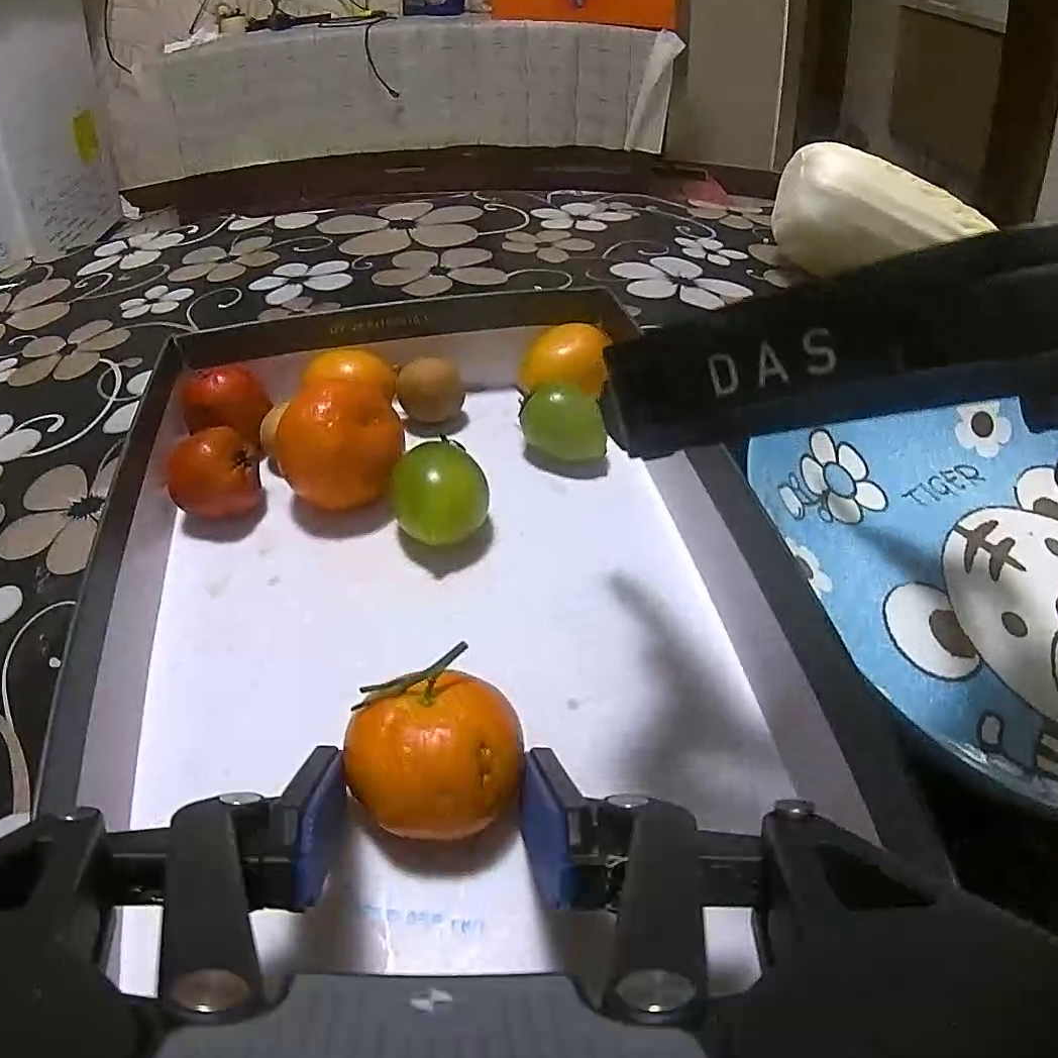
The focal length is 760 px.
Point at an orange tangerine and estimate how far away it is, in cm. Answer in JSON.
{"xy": [433, 754], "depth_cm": 13.8}
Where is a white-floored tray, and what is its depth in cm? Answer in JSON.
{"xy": [275, 603], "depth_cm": 22.3}
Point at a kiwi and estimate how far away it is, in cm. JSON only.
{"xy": [430, 390], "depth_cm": 26.7}
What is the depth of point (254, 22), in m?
1.540
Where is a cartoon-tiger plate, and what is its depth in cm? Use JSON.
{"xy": [971, 583], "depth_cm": 20.9}
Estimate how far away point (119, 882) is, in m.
0.093
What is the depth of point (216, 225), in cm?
47.7
